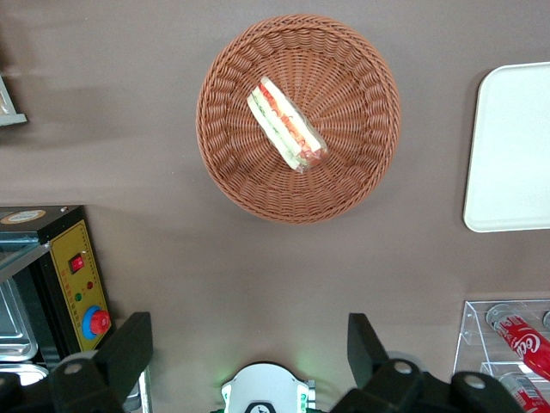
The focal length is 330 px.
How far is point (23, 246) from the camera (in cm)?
48.6
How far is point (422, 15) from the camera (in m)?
0.470
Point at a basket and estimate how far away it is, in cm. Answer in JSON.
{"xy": [320, 62], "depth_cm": 48.4}
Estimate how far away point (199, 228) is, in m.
0.600
